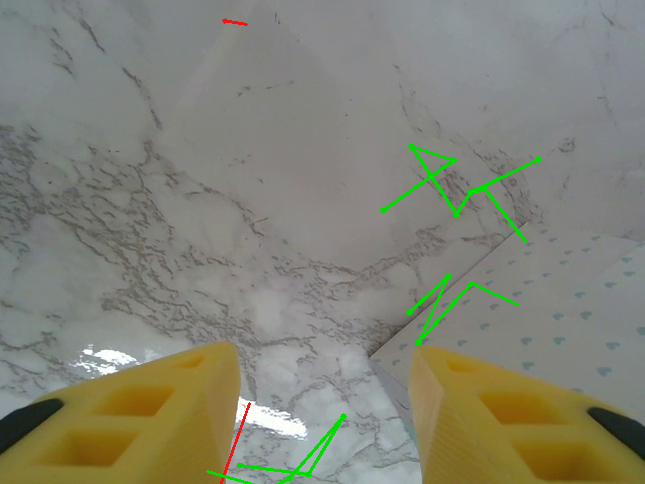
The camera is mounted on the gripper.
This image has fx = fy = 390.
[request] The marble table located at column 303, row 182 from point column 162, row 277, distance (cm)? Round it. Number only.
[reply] 6
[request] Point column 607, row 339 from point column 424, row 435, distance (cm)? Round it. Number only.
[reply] 8
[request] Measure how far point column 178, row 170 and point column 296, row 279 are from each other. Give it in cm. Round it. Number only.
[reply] 6
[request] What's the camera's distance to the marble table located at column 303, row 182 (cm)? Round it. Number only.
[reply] 15
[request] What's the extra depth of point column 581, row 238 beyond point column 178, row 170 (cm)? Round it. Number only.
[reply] 4
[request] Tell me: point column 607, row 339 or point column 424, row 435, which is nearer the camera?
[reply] point column 424, row 435
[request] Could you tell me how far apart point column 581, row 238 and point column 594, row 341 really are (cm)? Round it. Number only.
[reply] 6
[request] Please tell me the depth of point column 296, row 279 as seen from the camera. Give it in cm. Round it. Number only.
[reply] 15
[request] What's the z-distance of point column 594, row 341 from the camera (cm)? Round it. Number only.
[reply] 12
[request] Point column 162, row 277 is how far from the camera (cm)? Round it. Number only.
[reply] 13
